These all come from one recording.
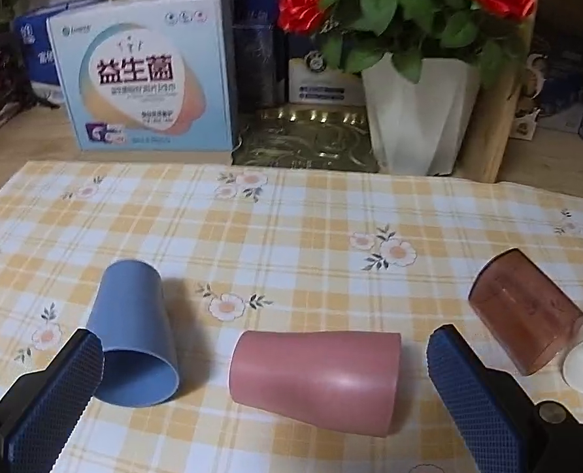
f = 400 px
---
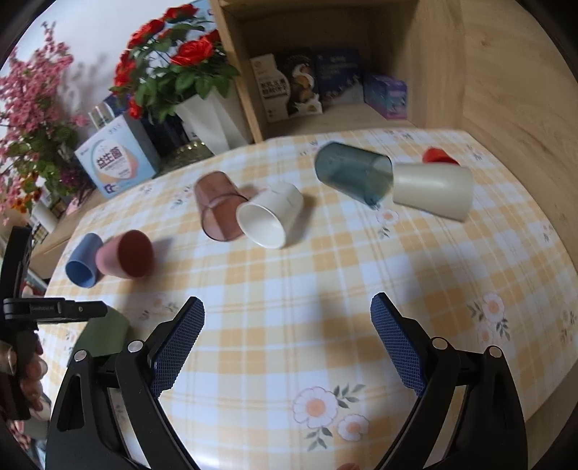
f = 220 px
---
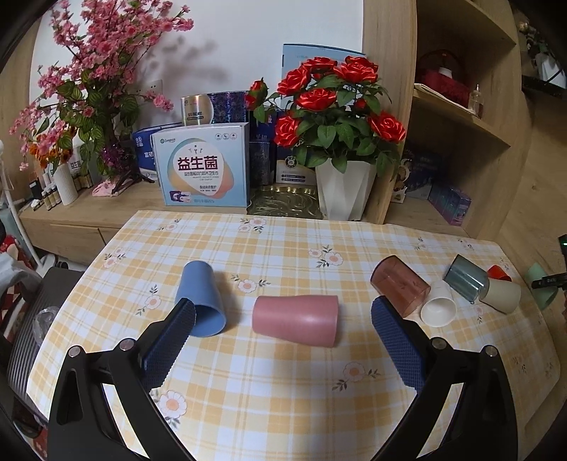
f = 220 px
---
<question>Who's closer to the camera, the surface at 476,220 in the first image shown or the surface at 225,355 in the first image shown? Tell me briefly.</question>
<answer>Pretty sure it's the surface at 225,355 in the first image shown.</answer>
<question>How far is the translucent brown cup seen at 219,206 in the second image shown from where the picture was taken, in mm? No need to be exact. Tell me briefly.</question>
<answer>It's about 258 mm away.</answer>
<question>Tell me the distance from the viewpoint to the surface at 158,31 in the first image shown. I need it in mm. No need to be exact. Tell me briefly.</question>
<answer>Somewhere near 470 mm.</answer>
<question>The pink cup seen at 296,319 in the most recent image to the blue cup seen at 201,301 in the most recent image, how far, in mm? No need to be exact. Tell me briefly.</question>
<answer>Approximately 117 mm.</answer>
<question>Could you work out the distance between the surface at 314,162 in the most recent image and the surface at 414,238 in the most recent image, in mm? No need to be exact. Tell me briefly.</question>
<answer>Looks like 328 mm.</answer>
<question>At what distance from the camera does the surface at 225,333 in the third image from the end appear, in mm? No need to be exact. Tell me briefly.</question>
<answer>About 324 mm from the camera.</answer>
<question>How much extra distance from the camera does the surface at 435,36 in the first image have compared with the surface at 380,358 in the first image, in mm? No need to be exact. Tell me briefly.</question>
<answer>The surface at 435,36 in the first image sits 110 mm further back.</answer>
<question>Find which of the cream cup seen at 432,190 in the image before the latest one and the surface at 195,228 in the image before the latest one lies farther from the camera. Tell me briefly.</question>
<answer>That's the surface at 195,228 in the image before the latest one.</answer>
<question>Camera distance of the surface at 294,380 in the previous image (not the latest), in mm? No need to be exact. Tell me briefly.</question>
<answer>The surface at 294,380 in the previous image (not the latest) sits about 171 mm away.</answer>
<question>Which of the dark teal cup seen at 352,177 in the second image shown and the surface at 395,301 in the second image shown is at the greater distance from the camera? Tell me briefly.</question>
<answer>The dark teal cup seen at 352,177 in the second image shown is deeper.</answer>
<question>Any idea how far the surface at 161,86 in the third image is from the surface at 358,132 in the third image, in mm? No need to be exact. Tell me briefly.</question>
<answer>That's roughly 800 mm.</answer>
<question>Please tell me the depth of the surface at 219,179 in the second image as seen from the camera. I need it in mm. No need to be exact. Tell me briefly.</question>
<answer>That's 296 mm.</answer>
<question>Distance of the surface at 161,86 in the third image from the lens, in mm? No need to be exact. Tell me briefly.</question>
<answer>Around 629 mm.</answer>
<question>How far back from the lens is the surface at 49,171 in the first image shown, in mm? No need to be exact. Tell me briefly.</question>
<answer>That's 509 mm.</answer>
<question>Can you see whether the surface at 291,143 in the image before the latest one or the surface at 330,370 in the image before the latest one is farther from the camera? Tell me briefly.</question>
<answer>It's the surface at 291,143 in the image before the latest one.</answer>
